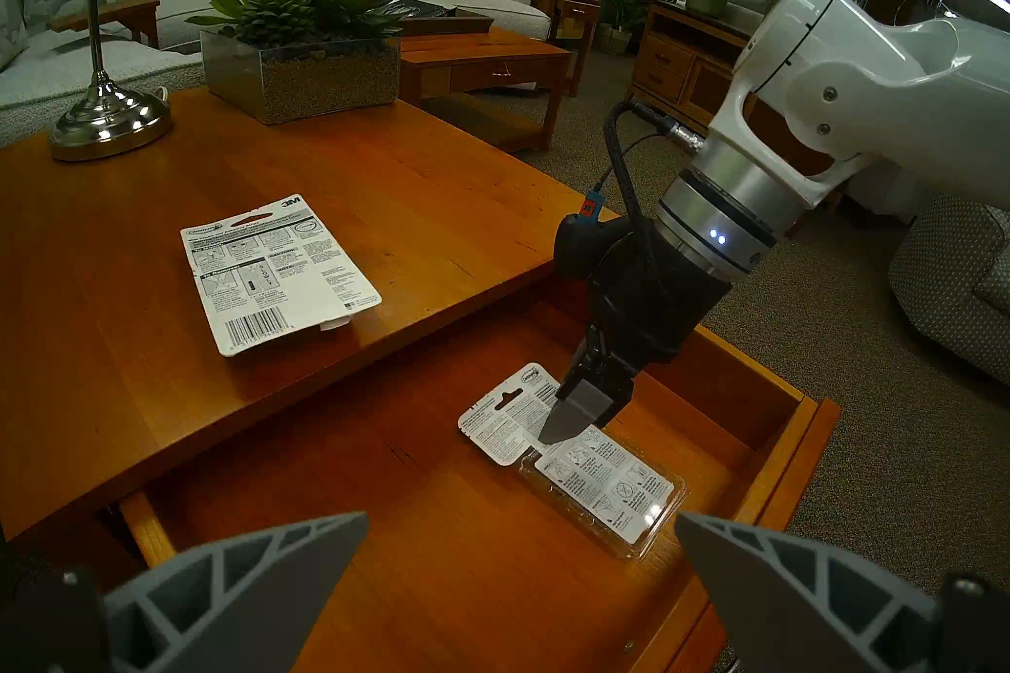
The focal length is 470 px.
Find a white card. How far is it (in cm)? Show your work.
Location: (272, 273)
Edge pixels: (200, 296), (343, 251)
Size in pixels = sqrt((343 - 200)**2 + (296 - 251)**2) = 150 px
True size ~ 9.8 cm
Distance from the camera = focal length * true size / size in pixels = 470 * 9.8 / 150 = 30.7 cm
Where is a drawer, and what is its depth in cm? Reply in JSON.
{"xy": [663, 54], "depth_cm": 280.0}
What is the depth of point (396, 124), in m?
0.578
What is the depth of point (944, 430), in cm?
138.0
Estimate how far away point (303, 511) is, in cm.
32.7
